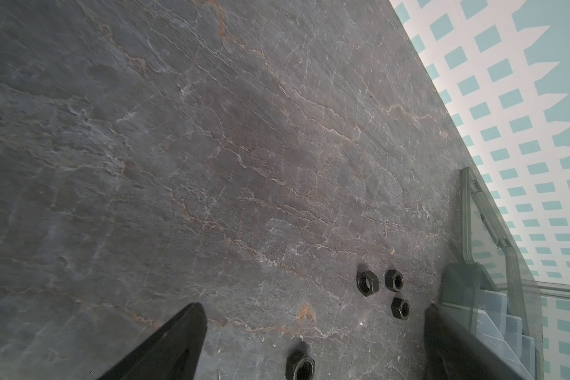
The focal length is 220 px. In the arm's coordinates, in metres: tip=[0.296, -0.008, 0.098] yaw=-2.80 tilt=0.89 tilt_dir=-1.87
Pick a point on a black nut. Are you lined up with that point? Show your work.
Black nut: pixel (299, 364)
Where the gripper would land if it went straight down: (237, 286)
Error right in the picture ~ 0.049 m
Error up in the picture ~ -0.058 m
Picture right, in the arm's axes = (cos(yaw), sin(yaw)) = (cos(-2.80), sin(-2.80)) = (-0.942, -0.335)
Picture up, in the arm's axes = (-sin(yaw), cos(yaw)) = (0.335, -0.942)
Move = error right * picture right + error up * picture up = 0.049 * (-0.942, -0.335) + (-0.058) * (0.335, -0.942) = (-0.066, 0.038) m
Goal = tip + move = (0.296, -0.008) + (-0.066, 0.038) = (0.230, 0.030) m
Distance to move = sqrt((-0.066)**2 + 0.038**2) = 0.076 m
Lined up (within 0.02 m)? 0.076 >= 0.02, so no
